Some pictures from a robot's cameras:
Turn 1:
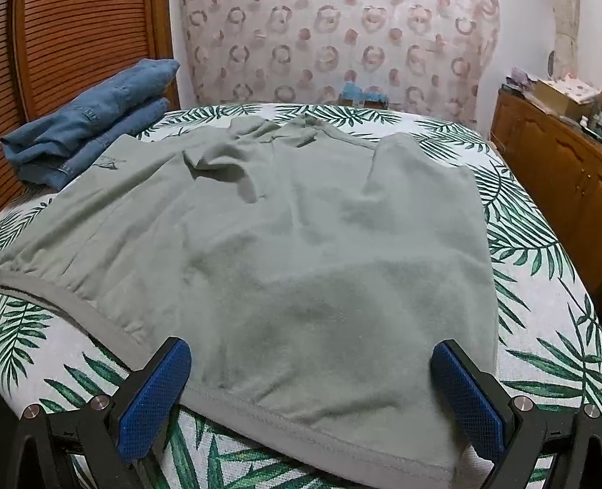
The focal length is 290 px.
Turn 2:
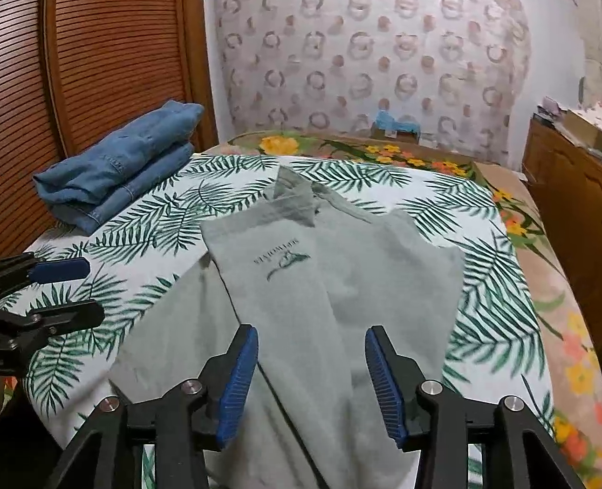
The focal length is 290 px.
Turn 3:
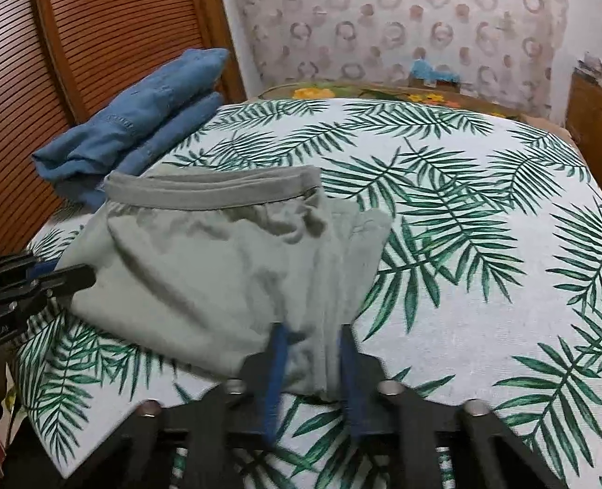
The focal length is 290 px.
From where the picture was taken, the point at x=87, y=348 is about fourteen centimetres away.
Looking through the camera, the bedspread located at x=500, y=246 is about fifteen centimetres away.
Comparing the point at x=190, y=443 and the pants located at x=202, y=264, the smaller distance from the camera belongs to the point at x=190, y=443.
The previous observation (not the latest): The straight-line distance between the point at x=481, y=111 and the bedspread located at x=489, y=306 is one hundred ninety-eight centimetres.
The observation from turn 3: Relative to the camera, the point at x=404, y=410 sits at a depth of six centimetres.
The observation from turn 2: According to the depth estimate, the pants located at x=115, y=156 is thirty-three centimetres from the camera.
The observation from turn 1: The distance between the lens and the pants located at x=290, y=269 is fifteen centimetres.
